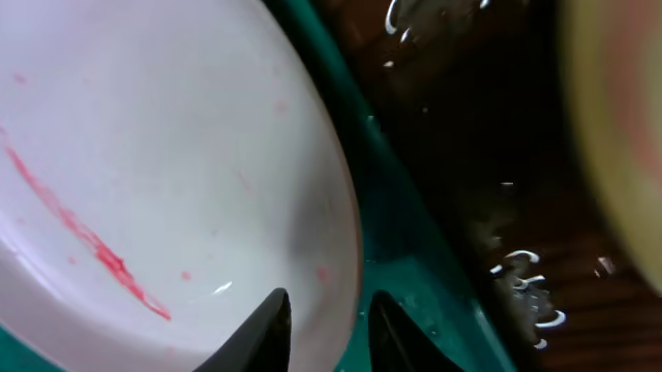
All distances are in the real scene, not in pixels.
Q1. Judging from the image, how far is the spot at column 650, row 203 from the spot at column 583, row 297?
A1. 0.031 m

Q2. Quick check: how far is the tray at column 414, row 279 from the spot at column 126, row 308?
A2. 0.125 m

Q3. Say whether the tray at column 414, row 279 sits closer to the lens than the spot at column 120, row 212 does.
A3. Yes

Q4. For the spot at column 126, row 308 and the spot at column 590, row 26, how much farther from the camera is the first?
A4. 0.073 m

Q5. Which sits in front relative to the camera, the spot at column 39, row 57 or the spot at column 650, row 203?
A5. The spot at column 650, row 203

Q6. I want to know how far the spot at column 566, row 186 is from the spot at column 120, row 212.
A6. 0.150 m

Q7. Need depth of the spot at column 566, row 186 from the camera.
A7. 0.086 m

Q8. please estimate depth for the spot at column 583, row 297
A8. 0.094 m

